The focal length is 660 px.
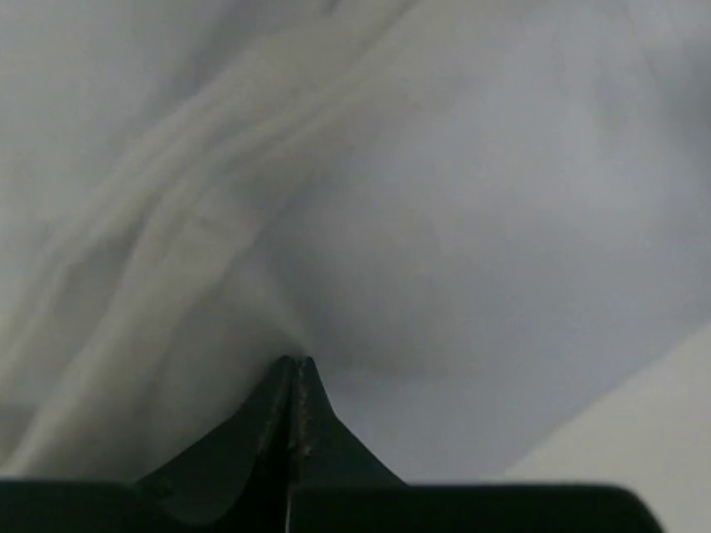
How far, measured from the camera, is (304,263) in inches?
6.15

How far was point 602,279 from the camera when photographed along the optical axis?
205 mm

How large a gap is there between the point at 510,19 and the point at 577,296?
0.09m

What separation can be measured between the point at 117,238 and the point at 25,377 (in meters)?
0.04

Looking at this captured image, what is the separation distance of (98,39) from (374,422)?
119mm

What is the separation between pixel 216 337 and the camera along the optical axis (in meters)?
0.15

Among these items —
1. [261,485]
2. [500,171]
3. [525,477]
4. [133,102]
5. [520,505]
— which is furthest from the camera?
[525,477]

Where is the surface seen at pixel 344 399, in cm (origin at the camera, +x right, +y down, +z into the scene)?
(-0.3, 3.6, 17.6)

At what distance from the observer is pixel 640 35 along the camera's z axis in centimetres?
18.2

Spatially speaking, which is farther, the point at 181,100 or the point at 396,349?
the point at 396,349

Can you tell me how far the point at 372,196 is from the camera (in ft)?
0.52

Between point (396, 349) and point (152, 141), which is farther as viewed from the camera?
point (396, 349)

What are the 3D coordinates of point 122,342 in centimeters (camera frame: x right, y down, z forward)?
(-5.1, 1.7, 14.0)

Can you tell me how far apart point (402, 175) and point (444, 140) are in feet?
0.04

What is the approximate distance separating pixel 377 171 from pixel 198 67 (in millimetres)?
48

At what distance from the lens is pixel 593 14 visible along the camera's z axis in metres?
0.17

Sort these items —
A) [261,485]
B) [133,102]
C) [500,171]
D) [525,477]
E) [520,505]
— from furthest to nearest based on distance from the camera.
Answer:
[525,477]
[500,171]
[133,102]
[261,485]
[520,505]

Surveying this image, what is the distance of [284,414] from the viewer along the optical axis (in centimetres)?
11.0

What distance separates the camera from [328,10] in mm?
140

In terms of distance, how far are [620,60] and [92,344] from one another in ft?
0.50

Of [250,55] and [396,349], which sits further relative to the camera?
[396,349]

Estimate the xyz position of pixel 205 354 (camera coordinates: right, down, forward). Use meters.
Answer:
(-0.035, 0.020, 0.149)

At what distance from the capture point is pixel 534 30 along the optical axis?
0.16 metres
